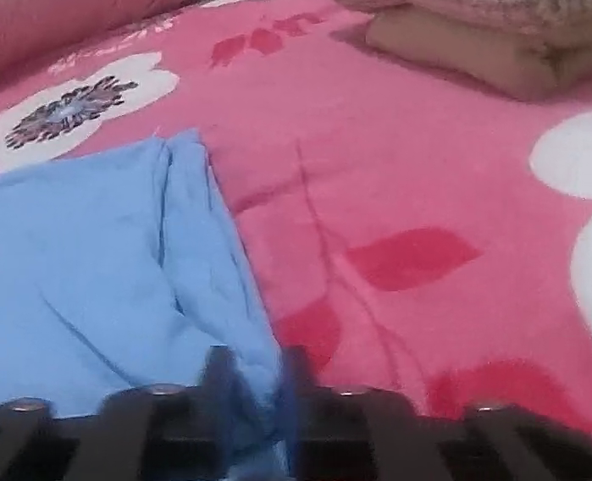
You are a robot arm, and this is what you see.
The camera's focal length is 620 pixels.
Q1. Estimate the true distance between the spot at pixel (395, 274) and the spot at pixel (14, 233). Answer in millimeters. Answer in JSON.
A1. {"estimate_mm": 204}

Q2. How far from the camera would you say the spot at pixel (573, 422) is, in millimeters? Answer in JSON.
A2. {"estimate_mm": 171}

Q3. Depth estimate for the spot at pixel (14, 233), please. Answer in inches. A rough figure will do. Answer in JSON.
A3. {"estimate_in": 12}

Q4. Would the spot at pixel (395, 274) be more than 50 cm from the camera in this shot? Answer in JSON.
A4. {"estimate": false}

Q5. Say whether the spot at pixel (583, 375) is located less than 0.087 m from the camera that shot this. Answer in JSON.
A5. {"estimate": false}

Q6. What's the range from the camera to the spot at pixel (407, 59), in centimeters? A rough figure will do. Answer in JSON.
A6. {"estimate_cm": 48}

